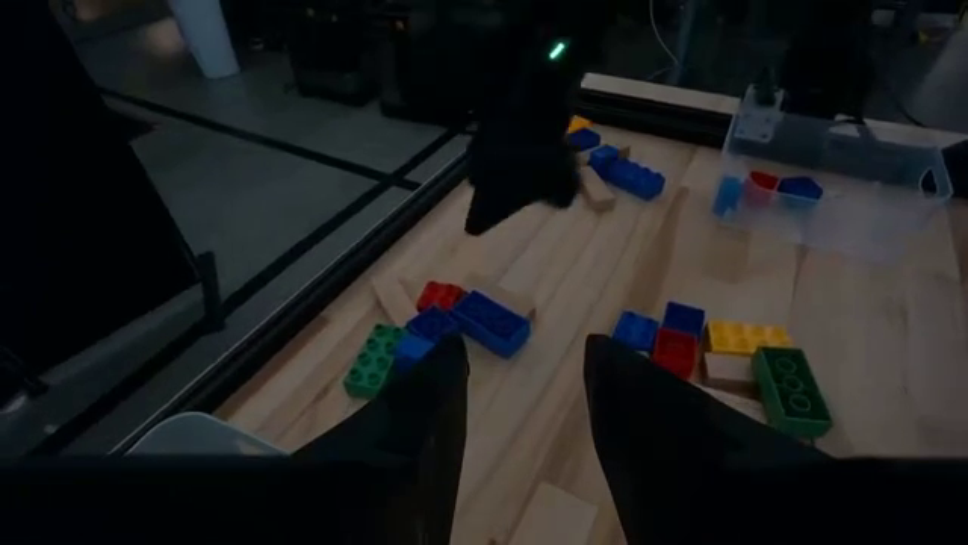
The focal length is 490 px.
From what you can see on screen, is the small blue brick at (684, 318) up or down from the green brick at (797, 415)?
Up
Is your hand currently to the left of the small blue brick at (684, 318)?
Yep
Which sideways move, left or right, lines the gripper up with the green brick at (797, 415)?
Right
